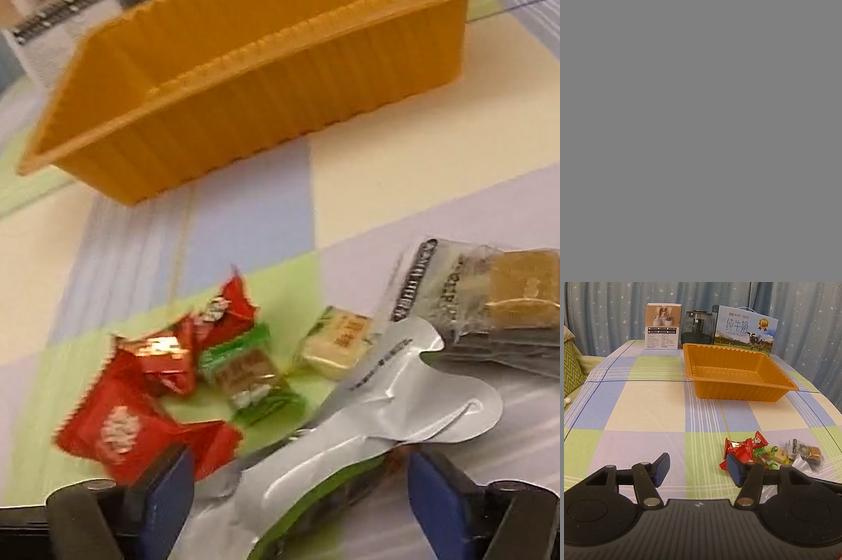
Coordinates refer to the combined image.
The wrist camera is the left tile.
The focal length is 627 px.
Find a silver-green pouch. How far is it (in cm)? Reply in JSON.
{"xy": [344, 465], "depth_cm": 16.3}
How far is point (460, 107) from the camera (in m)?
0.302
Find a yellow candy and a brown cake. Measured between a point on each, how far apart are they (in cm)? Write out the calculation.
Yellow candy: at (340, 344), depth ~ 21.1 cm
Brown cake: at (531, 305), depth ~ 16.4 cm
Gap in the image plane ~ 5.2 cm
Depth gap = 21.1 - 16.4 = 4.7 cm
Total distance = sqrt(gap in the image plane**2 + depth gap**2) = sqrt(5.2**2 + 4.7**2) = 7.0 cm
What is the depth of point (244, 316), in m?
0.225
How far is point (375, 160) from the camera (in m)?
0.298
